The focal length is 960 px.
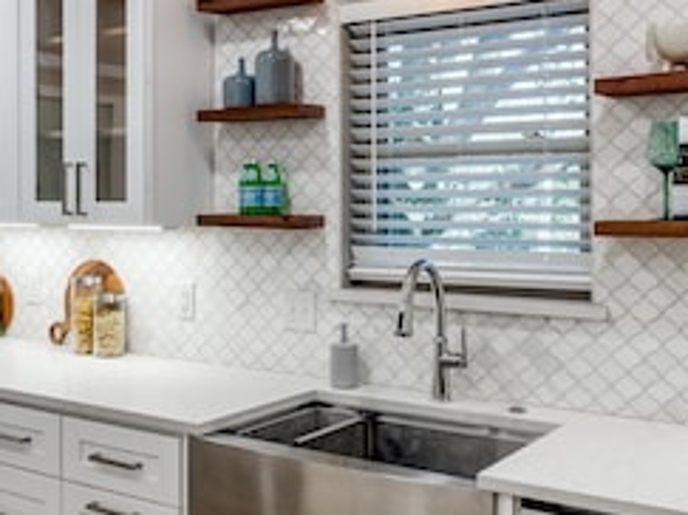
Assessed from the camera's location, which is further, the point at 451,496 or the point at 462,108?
the point at 462,108

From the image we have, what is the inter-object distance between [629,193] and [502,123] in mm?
475

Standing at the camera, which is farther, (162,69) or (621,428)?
(162,69)

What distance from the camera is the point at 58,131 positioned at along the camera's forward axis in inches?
131

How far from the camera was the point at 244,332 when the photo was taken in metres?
3.30

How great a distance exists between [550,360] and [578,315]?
16 cm

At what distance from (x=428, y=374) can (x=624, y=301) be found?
0.65m

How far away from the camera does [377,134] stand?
3.07m

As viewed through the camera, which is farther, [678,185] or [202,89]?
[202,89]

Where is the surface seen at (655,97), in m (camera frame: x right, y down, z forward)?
(0.82, -0.42, 2.49)

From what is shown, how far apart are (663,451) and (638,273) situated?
50 centimetres

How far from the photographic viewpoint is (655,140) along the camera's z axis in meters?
2.38

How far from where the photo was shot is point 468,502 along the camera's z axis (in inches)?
82.2

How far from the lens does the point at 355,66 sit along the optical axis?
121 inches

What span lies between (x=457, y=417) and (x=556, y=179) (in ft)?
2.41

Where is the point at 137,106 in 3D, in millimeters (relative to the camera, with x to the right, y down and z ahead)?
(-676, -500, 3100)

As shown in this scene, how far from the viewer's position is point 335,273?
3081mm

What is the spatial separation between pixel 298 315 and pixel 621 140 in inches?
47.2

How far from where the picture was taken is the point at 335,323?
10.2ft

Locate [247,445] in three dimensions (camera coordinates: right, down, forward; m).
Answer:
(-0.24, 0.47, 2.44)

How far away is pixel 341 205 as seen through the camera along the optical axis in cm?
308

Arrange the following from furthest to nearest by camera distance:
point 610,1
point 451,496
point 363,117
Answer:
point 363,117
point 610,1
point 451,496

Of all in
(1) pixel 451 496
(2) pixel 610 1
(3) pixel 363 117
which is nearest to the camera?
(1) pixel 451 496
